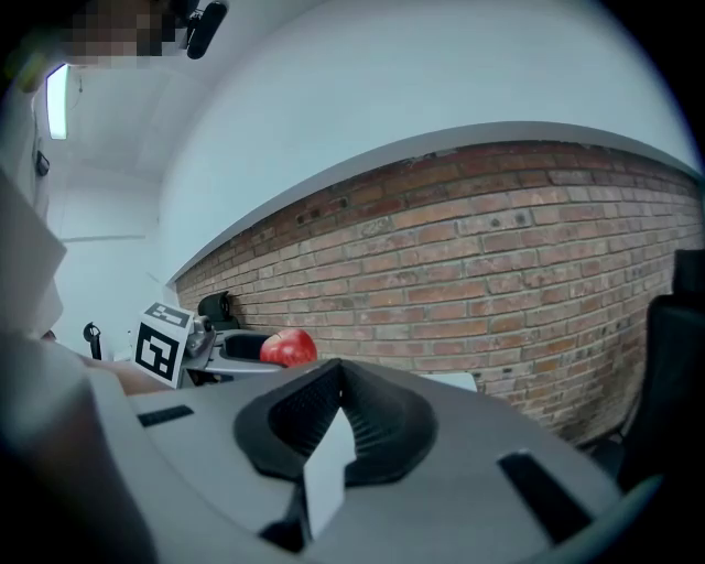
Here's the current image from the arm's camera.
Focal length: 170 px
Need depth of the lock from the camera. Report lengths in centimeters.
I can't find the lock in this picture.
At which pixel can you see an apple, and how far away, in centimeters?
289,348, 20.0 centimetres
